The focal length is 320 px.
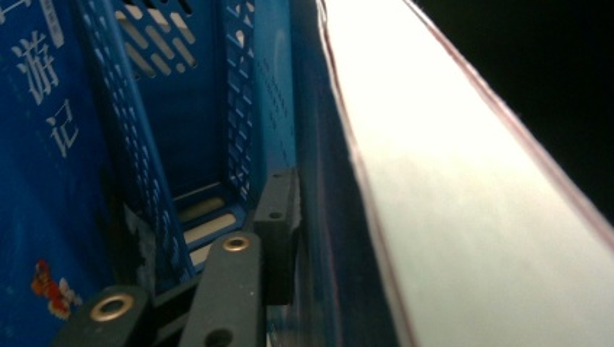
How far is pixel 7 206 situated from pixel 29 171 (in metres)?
0.025

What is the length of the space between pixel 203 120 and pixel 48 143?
0.144 meters

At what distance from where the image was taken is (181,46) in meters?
0.227

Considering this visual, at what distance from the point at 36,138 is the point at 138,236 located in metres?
0.145

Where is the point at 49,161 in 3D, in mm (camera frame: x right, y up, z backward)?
(-115, 6, -139)

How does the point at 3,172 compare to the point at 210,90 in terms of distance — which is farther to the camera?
the point at 210,90

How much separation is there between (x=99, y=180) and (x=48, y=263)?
0.098 metres

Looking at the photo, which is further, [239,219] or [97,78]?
[239,219]

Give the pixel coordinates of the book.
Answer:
(449, 201)

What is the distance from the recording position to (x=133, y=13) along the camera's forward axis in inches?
7.81

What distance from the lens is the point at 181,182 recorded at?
314 millimetres

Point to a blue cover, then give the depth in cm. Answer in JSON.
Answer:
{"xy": [35, 145], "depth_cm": 12.8}

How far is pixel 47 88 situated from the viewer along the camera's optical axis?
0.139 m

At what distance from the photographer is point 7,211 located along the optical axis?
10.0 centimetres

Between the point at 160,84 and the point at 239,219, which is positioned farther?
the point at 239,219

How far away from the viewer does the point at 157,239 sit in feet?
0.868

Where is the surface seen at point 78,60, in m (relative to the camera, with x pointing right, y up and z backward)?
(-0.122, 0.061, -0.166)

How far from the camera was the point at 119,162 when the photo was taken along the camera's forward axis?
230 millimetres

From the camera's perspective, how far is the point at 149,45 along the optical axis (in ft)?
0.705
